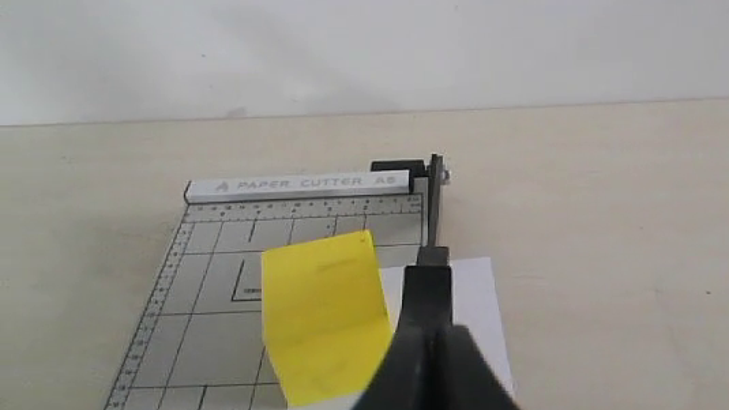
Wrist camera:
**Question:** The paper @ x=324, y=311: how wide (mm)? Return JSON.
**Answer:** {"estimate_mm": 60}

